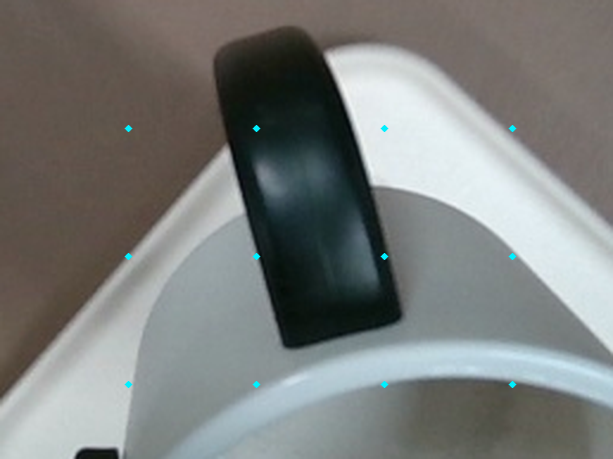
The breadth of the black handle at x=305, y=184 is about 0.015 meters.
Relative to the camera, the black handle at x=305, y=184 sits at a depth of 0.112 meters.
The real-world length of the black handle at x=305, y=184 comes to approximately 0.041 meters.
